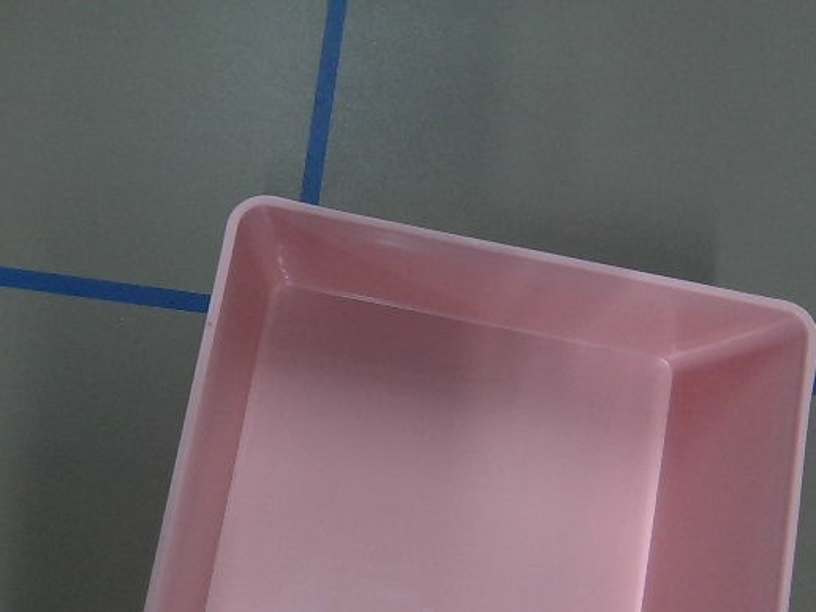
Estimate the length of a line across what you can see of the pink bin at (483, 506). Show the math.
True size ≈ 24.8 cm
Edge pixels: (176, 474), (787, 598)
Size in pixels = √((787 - 176)² + (598 - 474)²) = 623 px
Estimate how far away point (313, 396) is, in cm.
37.9
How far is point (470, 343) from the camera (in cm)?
38.9
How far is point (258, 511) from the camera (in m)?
0.372
